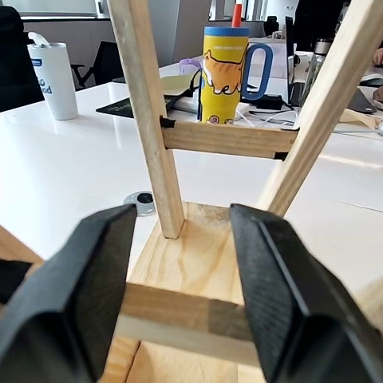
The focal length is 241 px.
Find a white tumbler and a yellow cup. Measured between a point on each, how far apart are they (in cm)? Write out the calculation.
White tumbler: at (51, 72), depth ~ 58.0 cm
Yellow cup: at (226, 76), depth ~ 46.0 cm
Offset across the image ~ 40.0 cm
Depth offset = 58.0 - 46.0 = 12.0 cm
Distance = sqrt(offset across the image**2 + depth offset**2) = sqrt(40.0**2 + 12.0**2) = 41.8 cm
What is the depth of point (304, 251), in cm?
6.4
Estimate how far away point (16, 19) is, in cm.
138.6
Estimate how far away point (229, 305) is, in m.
0.091
